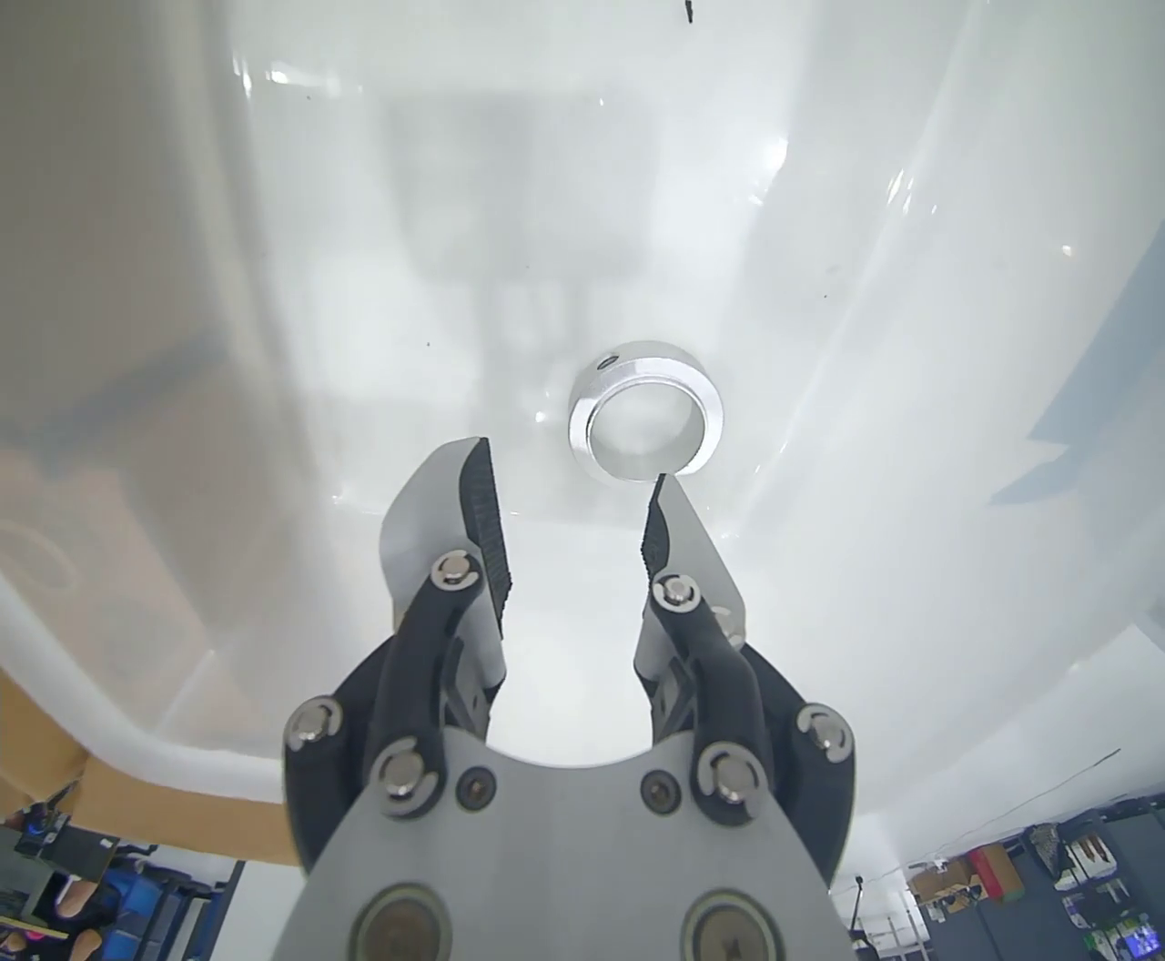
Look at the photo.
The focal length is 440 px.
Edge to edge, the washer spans 48 millimetres.
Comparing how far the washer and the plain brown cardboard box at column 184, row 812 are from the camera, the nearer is the washer.
